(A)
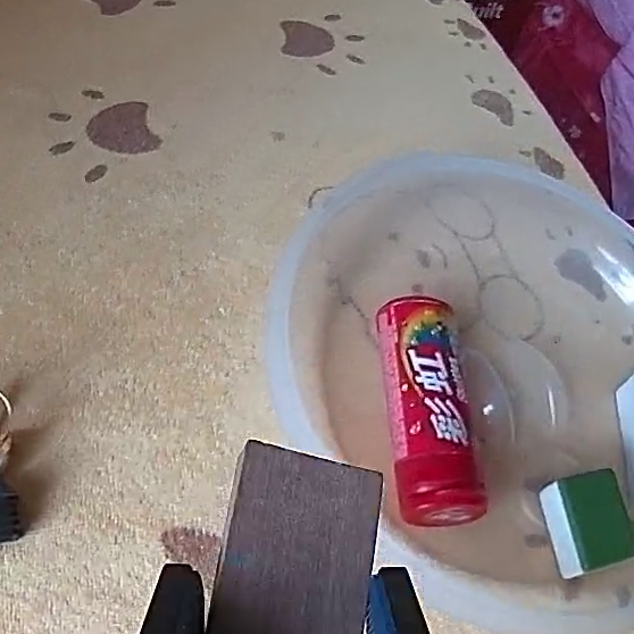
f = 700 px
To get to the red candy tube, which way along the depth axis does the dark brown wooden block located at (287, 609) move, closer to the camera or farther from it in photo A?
farther
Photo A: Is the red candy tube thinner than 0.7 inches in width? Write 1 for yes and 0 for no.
0
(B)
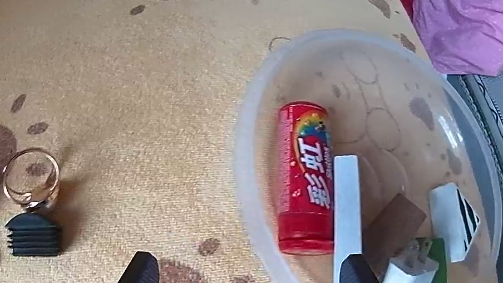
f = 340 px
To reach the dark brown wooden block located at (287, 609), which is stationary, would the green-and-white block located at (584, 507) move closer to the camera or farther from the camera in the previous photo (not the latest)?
closer
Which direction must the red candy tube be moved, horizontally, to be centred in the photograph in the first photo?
left
